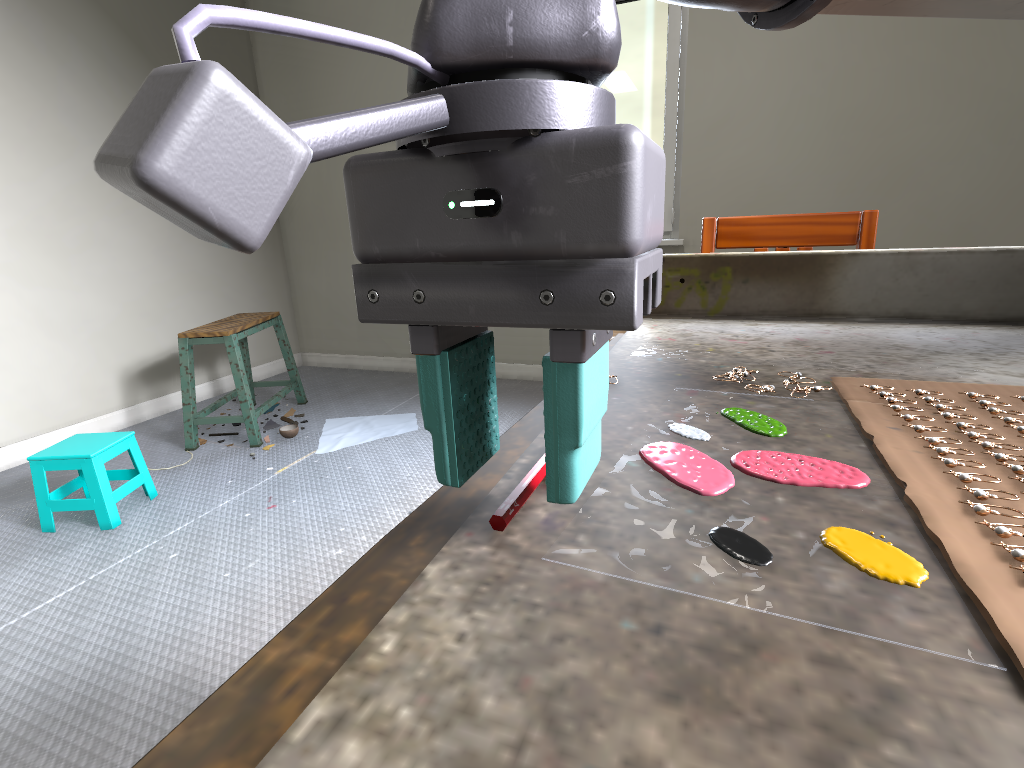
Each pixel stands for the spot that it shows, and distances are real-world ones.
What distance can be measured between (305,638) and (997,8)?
1.100 ft

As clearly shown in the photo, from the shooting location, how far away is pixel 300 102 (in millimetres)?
3369

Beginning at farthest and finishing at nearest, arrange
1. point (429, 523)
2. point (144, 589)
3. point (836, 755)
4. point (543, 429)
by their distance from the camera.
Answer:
1. point (144, 589)
2. point (543, 429)
3. point (429, 523)
4. point (836, 755)

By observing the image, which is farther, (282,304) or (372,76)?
(282,304)

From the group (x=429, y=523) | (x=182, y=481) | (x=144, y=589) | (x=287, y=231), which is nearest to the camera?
(x=429, y=523)

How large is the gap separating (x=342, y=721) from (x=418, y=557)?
66 mm

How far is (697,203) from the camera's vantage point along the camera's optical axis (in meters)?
2.721

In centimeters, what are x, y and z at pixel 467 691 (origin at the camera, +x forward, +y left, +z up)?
(13.0, 1.1, -7.5)

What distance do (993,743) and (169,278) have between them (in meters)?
3.571

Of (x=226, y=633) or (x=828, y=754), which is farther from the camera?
(x=226, y=633)

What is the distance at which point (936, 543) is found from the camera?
179 millimetres

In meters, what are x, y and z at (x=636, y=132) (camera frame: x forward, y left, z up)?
(0.134, -0.032, 0.064)

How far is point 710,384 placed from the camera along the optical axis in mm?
361

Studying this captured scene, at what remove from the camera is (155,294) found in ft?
9.536

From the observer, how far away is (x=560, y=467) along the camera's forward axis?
17.5cm

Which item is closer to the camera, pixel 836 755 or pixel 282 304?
pixel 836 755

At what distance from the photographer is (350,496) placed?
195.4 cm

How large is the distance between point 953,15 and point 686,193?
2746mm

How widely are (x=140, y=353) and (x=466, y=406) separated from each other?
3320 mm

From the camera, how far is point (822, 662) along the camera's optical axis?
5.26 inches

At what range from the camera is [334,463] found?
2242 millimetres

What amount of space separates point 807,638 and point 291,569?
164.4 cm

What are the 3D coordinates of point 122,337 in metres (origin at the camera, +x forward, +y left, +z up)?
(2.759, 2.031, 0.243)
